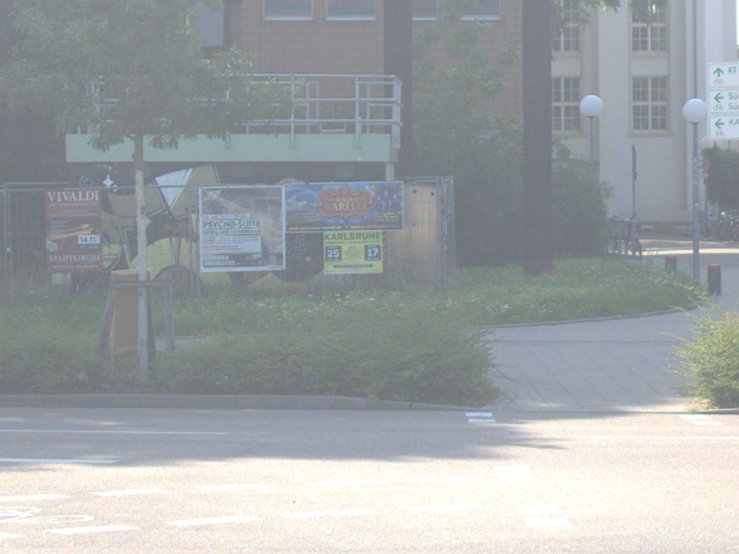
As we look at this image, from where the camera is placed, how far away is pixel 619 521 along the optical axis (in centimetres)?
1351

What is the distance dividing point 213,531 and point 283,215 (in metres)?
21.3

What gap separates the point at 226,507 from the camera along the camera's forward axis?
14569 mm

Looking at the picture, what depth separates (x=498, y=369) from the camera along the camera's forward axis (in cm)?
2425

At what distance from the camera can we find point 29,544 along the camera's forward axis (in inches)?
503

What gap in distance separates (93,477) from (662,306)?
1961cm

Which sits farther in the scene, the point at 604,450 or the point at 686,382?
the point at 686,382

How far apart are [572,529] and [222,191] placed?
21540 mm

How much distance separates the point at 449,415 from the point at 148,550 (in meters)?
10.3

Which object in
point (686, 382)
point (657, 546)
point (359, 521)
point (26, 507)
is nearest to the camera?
point (657, 546)

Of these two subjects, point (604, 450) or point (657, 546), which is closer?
point (657, 546)

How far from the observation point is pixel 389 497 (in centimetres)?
1501

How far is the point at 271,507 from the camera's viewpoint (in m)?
14.5

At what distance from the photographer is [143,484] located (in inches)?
628

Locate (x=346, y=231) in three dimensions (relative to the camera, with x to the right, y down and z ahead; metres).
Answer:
(-0.33, -0.65, 34.55)

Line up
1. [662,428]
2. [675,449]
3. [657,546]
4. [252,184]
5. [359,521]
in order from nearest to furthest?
[657,546] < [359,521] < [675,449] < [662,428] < [252,184]

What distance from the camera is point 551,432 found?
814 inches

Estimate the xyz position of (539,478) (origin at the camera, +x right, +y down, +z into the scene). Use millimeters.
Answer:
(1148, 1347, 16345)

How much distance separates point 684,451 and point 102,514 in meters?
5.99

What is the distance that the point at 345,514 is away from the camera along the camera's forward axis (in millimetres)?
13913

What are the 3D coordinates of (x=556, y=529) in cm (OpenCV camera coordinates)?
(102, 137, 1321)

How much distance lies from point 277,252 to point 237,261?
1.90 feet

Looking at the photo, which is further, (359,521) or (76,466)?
(76,466)
